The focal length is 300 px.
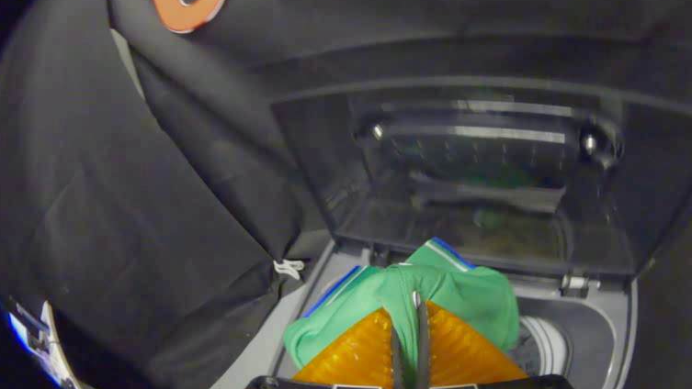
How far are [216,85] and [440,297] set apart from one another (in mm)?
755

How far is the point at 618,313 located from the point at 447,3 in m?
0.538

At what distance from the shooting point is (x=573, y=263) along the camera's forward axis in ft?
0.732

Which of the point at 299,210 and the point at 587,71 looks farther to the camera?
the point at 299,210

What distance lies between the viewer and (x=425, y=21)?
0.387m

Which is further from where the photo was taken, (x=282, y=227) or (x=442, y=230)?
(x=282, y=227)

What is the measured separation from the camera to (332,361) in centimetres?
9.1

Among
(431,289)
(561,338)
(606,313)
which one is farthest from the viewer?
(561,338)

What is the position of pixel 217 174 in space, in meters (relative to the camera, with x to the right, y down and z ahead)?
(-0.431, -0.070, 0.911)

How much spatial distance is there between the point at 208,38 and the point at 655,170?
32.31 inches

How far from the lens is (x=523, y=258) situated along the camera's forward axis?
252 millimetres

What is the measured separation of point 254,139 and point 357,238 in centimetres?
54.9

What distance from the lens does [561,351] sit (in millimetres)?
231

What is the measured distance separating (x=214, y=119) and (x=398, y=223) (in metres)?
0.696

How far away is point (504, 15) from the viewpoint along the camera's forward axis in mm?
321

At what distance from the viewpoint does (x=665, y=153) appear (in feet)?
0.383

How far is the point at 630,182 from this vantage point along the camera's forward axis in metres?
0.149

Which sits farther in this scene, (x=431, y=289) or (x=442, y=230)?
(x=442, y=230)

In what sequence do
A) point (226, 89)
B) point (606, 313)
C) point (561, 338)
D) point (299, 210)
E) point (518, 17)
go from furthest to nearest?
point (299, 210)
point (226, 89)
point (518, 17)
point (561, 338)
point (606, 313)

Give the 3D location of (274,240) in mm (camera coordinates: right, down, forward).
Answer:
(-287, 205, 1131)

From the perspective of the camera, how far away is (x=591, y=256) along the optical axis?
0.680ft

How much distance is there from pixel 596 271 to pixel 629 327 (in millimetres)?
87

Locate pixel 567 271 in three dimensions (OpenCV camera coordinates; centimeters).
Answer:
(22.0, 9.5, 23.0)
